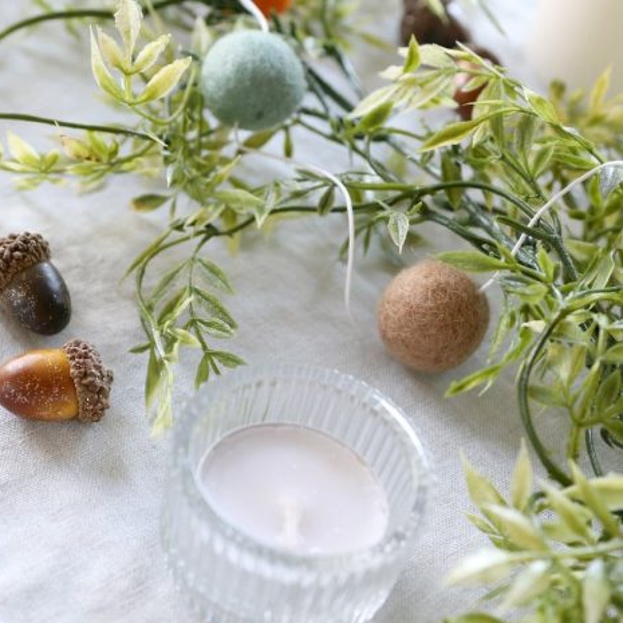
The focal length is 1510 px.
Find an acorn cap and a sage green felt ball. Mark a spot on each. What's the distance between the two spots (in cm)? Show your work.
Acorn cap: at (89, 379), depth ≈ 33.9 cm
Sage green felt ball: at (252, 79), depth ≈ 35.4 cm
Offset in the image plane ≈ 8.0 cm
Depth offset = 35.4 − 33.9 = 1.5 cm
Straight-line distance = √(offset in the image plane² + depth offset²) = √(8.0² + 1.5²) = 8.1 cm
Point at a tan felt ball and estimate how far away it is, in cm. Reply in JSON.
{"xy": [433, 316], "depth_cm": 34.8}
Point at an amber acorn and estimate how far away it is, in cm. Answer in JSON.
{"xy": [55, 383], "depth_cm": 33.8}
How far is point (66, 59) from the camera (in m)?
0.44
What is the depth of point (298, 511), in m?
0.32
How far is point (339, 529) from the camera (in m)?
0.31
